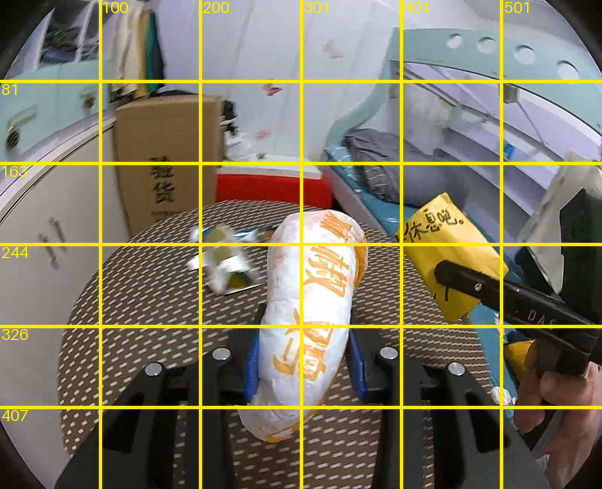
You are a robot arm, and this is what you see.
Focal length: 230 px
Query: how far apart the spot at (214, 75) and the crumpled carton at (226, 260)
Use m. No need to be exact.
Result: Around 1.45 m.
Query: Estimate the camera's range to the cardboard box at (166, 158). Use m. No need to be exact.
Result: 0.75 m or so.
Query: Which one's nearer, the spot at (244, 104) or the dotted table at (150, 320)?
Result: It looks like the dotted table at (150, 320) is nearer.
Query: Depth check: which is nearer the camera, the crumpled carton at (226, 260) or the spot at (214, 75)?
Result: The crumpled carton at (226, 260) is nearer.
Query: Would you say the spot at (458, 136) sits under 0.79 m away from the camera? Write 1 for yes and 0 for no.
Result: 0
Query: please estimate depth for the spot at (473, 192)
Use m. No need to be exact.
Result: Approximately 1.55 m.
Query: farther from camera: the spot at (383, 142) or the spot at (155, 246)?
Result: My answer is the spot at (383, 142).
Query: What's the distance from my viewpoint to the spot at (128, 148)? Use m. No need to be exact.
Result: That's 0.66 m.
